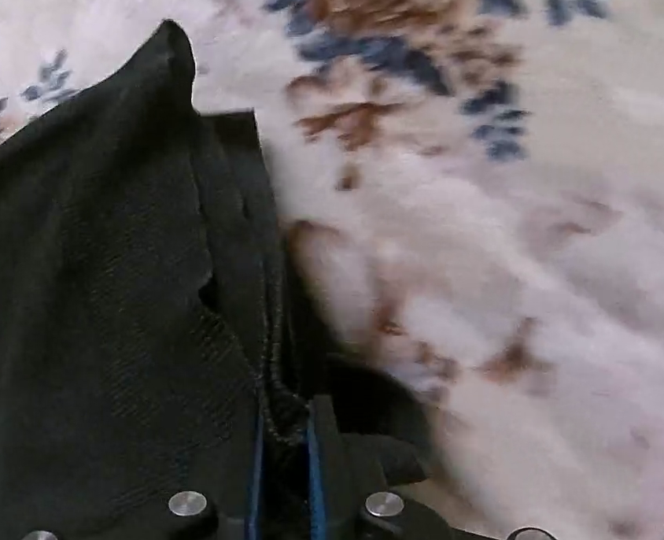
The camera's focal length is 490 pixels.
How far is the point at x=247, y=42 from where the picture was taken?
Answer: 26.6 cm.
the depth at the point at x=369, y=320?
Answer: 22.7 cm.
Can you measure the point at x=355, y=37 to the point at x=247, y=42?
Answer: 6.7 cm.
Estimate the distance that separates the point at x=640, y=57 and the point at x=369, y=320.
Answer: 20.0 cm.
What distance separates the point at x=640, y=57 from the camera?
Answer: 19.6 cm.
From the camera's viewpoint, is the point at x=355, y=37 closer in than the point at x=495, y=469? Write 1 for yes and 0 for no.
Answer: 0
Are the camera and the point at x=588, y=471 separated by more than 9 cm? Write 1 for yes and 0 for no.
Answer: 1
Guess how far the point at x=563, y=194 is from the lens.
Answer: 20.7 cm.
